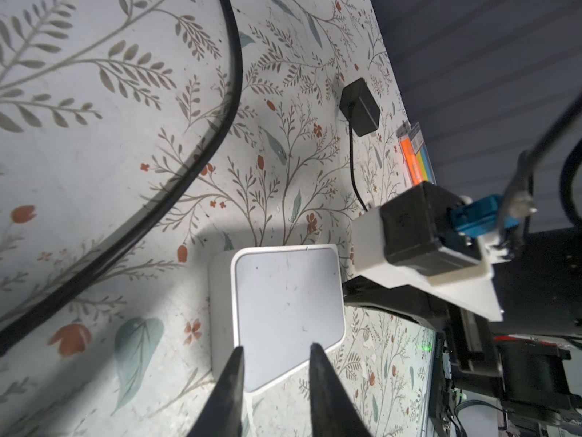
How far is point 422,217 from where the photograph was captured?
0.10m

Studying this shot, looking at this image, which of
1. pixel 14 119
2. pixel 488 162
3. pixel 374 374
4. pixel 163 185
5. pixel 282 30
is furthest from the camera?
pixel 488 162

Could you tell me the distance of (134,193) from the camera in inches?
4.45

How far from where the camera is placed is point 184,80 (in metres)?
0.14

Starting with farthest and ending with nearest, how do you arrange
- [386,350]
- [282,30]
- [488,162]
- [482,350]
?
[488,162] > [386,350] > [282,30] > [482,350]

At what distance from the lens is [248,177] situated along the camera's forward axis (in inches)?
6.64

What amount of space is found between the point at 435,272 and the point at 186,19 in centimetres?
19.5

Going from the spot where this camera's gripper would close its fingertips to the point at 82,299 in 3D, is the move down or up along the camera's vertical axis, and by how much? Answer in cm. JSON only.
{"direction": "up", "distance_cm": 2.1}

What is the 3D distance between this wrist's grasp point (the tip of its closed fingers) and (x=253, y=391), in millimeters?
43

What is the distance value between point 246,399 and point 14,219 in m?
0.14

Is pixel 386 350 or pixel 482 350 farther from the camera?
pixel 386 350

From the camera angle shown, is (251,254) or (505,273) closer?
(251,254)

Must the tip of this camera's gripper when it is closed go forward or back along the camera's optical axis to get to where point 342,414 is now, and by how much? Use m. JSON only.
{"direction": "back", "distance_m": 0.030}

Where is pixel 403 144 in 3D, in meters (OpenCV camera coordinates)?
(0.193, -0.119, 0.437)

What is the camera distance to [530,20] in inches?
15.76

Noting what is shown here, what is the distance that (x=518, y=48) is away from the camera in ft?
1.38

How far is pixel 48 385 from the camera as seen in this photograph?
8.3cm

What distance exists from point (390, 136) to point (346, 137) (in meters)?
0.15

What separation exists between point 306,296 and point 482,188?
565 mm

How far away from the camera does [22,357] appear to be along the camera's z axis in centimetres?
7.9

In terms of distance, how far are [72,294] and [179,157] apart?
7.7cm

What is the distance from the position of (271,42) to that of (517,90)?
474mm

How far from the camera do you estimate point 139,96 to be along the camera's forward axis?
0.397 ft

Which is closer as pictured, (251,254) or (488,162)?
(251,254)

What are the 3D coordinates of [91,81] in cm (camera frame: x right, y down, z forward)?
(-9.1, -5.8, 10.6)

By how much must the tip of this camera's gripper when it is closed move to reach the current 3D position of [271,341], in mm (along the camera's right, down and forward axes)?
(-5, 13, 41)

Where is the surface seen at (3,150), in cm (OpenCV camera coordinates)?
(-10.4, -2.3, 8.2)
